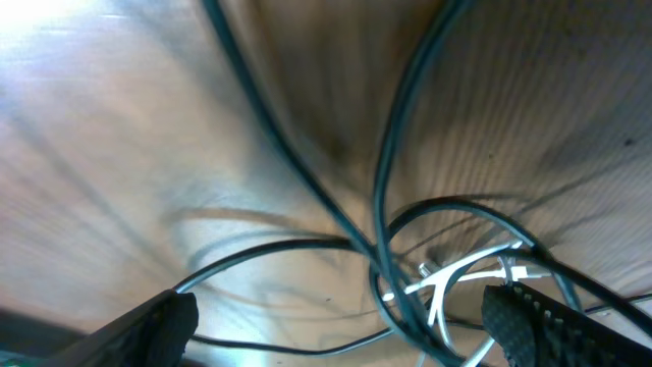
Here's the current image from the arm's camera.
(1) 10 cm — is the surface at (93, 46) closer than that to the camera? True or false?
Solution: true
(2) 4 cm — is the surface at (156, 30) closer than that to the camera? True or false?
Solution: false
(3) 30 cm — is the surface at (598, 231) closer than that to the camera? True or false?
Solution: true
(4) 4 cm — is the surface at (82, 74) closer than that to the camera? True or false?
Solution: false
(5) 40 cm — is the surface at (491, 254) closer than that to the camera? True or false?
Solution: true
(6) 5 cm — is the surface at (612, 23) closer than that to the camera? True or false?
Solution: false
